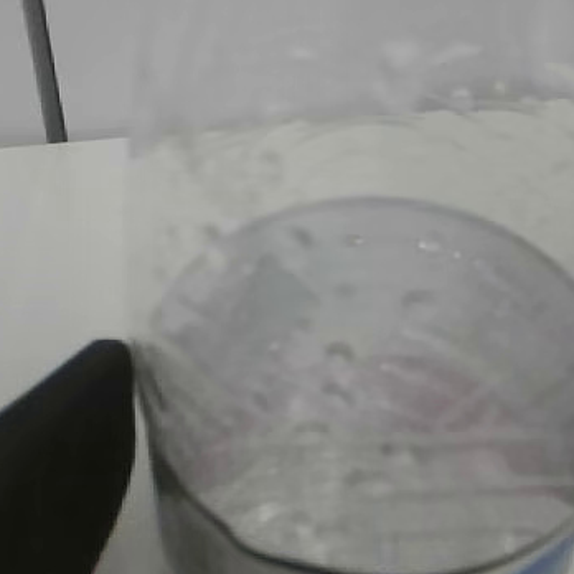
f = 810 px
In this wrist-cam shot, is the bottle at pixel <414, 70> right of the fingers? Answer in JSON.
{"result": true}
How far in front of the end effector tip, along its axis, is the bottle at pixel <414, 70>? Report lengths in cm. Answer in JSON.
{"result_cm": 27.8}
